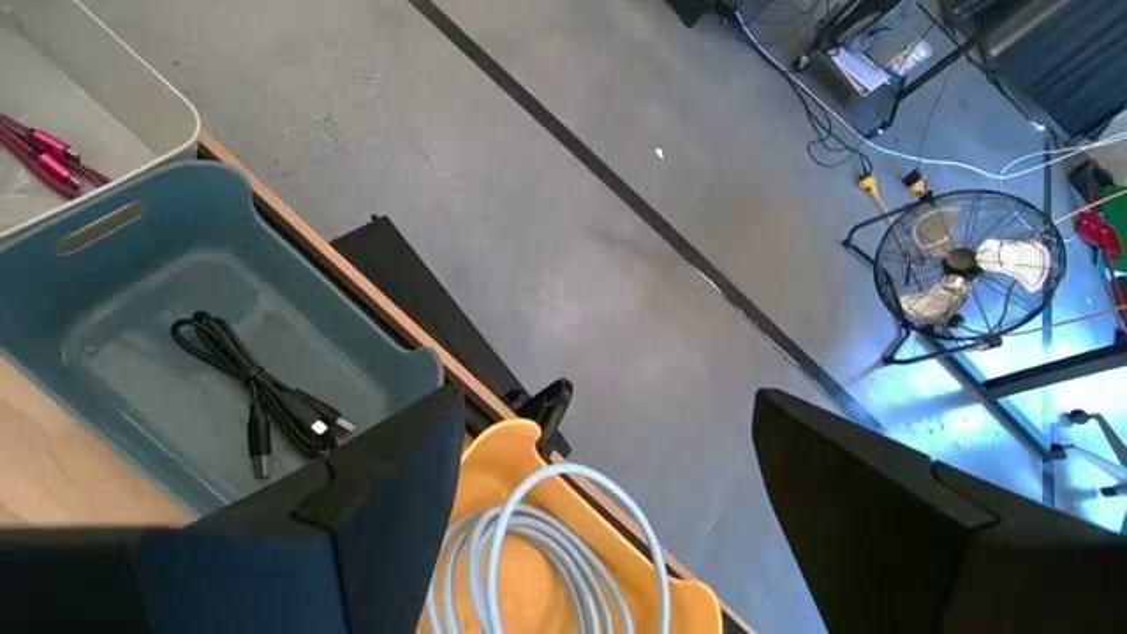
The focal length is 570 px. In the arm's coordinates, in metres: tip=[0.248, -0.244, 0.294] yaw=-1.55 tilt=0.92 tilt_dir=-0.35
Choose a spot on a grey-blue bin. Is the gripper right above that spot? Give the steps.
Grey-blue bin: pixel (106, 231)
Spot straight below the gripper: (365, 547)
Error right in the image ~ -0.170 m
Error up in the image ~ 0.150 m
Image right, in the arm's axes = (cos(yaw), sin(yaw)) = (cos(-1.55), sin(-1.55)) = (0.021, -1.000)
Image up, in the arm's axes = (-sin(yaw), cos(yaw)) = (1.000, 0.021)
Move = error right * image right + error up * image up = -0.170 * (0.021, -1.000) + 0.150 * (1.000, 0.021) = (0.146, 0.173) m
Goal = tip + move = (0.248, -0.244) + (0.146, 0.173) = (0.394, -0.071) m
Length of the move = sqrt(0.146**2 + 0.173**2) = 0.226 m
Lined up (within 0.02 m)? 0.226 >= 0.02, so no
